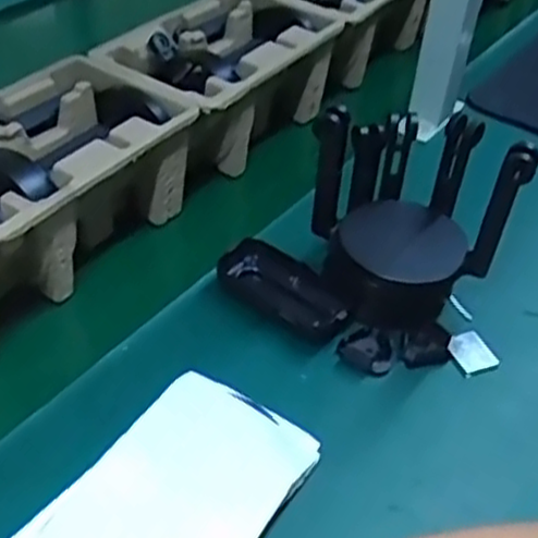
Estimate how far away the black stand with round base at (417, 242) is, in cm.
61.5
